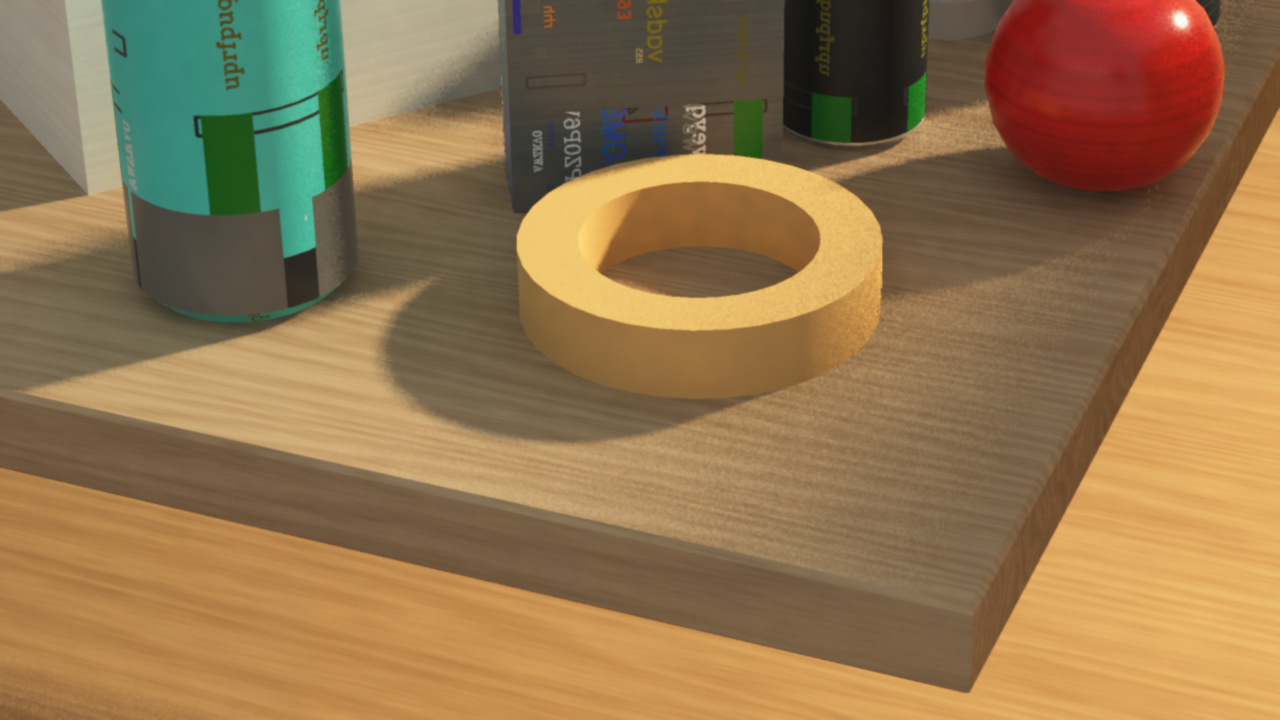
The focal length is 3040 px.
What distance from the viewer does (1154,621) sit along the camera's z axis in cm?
194.7

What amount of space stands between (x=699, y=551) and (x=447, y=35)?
0.298 metres

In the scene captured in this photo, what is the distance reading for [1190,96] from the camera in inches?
38.81

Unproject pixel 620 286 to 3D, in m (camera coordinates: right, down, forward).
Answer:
(-0.006, -0.022, 0.925)

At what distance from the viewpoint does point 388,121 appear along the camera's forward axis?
107.8 cm

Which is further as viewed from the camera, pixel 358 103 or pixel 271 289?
pixel 358 103

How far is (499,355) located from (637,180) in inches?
3.35

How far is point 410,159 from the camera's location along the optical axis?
41.43 inches

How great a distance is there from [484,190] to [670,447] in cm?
17.5

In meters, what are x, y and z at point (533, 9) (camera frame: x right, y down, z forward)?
(-0.034, -0.113, 0.979)

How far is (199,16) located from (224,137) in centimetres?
4.0

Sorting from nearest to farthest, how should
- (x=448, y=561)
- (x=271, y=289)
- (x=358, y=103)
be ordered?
(x=448, y=561), (x=271, y=289), (x=358, y=103)

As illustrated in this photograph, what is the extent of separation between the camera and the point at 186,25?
0.898 m

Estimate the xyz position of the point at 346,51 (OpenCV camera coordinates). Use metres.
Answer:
(-0.102, -0.108, 1.060)

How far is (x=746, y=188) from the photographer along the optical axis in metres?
0.981

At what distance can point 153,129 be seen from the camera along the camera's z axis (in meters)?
0.922

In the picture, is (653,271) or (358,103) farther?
(358,103)

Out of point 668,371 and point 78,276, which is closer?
point 668,371

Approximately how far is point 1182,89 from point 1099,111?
1.12 inches

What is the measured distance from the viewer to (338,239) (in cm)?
95.8

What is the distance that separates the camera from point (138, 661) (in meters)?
1.926

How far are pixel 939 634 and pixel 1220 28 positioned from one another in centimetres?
39.0

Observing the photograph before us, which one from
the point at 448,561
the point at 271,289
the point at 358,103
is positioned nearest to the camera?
the point at 448,561
